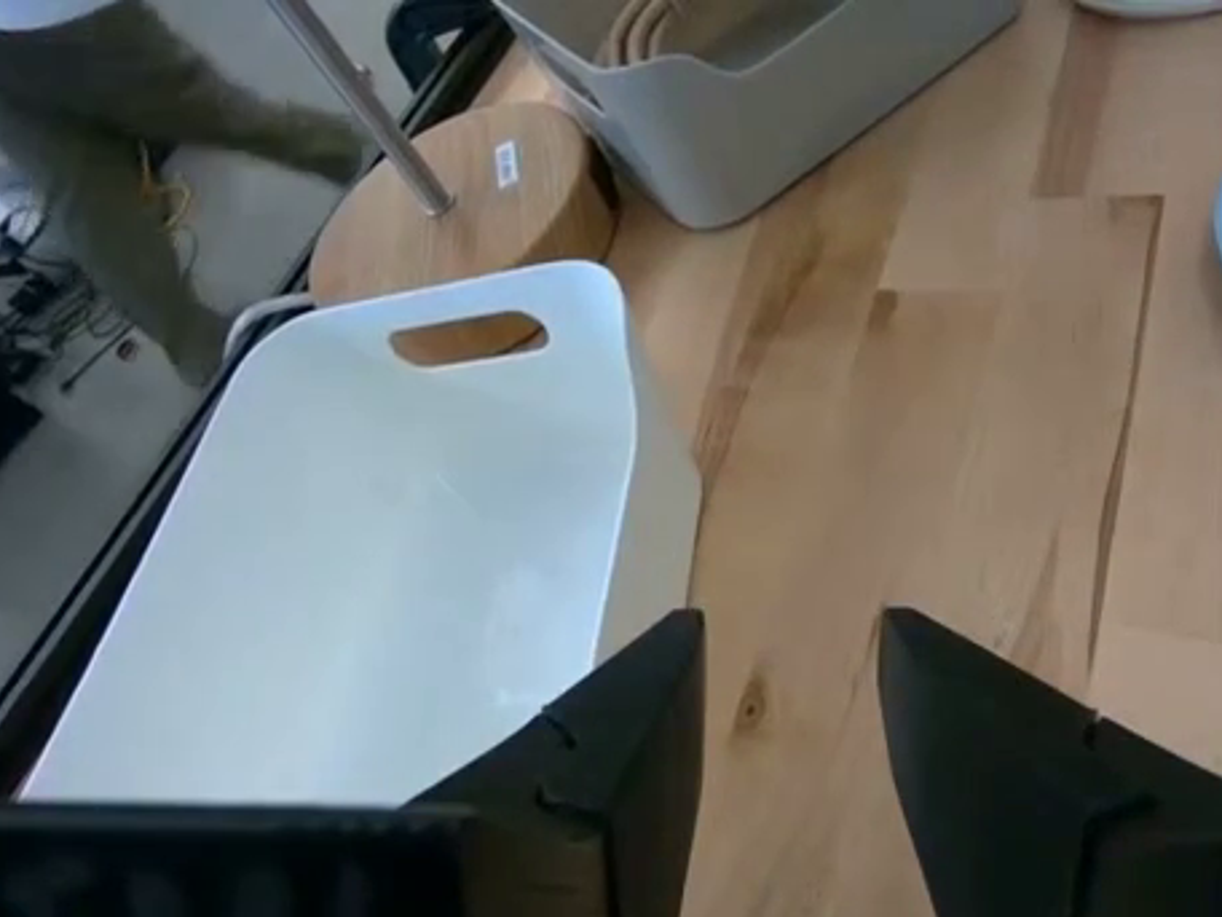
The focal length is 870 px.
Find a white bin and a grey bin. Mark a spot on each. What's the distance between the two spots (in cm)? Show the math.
White bin: pixel (422, 540), depth ≈ 31.7 cm
Grey bin: pixel (714, 130), depth ≈ 32.2 cm
Offset in the image plane ≈ 18.6 cm
Depth offset = 32.2 - 31.7 = 0.5 cm
Straight-line distance = sqrt(offset in the image plane^2 + depth offset^2) = sqrt(18.6^2 + 0.5^2) = 18.6 cm
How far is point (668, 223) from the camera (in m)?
0.369
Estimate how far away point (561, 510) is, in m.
0.302
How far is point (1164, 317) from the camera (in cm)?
26.1
